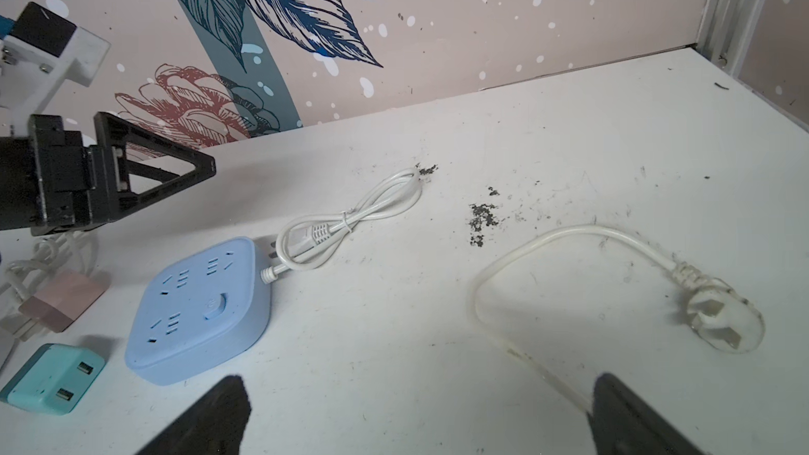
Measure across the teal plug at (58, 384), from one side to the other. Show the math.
True span ~ 5.1 cm
Edge pixels: (27, 361), (79, 400)
Apparent span = sqrt((79 - 27)**2 + (400 - 361)**2) = 65 px
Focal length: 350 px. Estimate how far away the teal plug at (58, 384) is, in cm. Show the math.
Distance from the camera = focal length * true span / apparent span = 350 * 5.1 / 65 = 27.5 cm
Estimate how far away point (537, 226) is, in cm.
28.9
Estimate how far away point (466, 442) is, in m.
0.196
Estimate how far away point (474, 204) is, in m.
0.322
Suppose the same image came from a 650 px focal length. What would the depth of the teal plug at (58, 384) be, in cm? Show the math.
Distance from the camera = focal length * true span / apparent span = 650 * 5.1 / 65 = 51.0 cm
